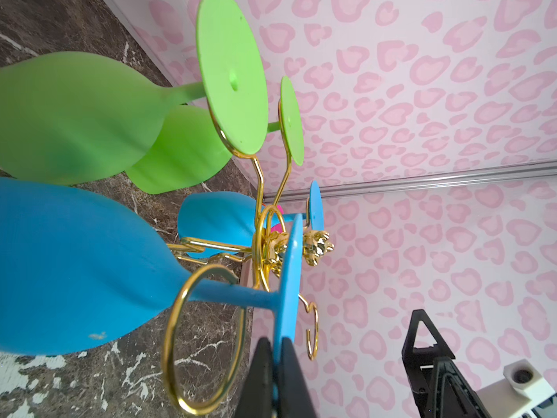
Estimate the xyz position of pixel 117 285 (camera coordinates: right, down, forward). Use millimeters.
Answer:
(-70, 31, 113)

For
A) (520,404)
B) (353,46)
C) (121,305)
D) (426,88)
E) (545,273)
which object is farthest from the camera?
(545,273)

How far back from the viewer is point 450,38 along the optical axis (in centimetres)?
48.2

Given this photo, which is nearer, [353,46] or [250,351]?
[353,46]

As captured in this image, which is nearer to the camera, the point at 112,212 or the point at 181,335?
the point at 112,212

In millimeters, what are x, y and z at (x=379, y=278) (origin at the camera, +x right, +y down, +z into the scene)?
(314, 203, 834)

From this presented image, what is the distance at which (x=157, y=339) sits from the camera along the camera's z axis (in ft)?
1.512

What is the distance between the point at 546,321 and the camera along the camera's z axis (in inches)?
26.83

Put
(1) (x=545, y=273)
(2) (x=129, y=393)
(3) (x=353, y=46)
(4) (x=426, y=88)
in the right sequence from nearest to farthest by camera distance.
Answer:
(2) (x=129, y=393) → (3) (x=353, y=46) → (4) (x=426, y=88) → (1) (x=545, y=273)

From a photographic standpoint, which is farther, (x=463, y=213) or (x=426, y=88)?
(x=463, y=213)

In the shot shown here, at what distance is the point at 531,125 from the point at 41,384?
3.411 feet

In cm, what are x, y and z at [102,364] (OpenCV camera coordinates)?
(-24.7, 20.3, 36.5)

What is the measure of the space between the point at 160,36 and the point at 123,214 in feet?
1.609

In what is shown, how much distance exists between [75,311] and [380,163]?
83.7cm

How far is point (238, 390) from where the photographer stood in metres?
0.710

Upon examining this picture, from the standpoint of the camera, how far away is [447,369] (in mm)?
288

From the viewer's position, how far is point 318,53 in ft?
1.680

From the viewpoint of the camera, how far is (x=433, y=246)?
816 millimetres

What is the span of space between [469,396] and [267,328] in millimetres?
674

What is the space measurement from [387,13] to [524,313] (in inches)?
30.19

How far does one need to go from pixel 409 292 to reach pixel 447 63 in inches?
22.62

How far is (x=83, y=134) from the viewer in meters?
0.181

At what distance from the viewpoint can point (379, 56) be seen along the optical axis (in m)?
0.515
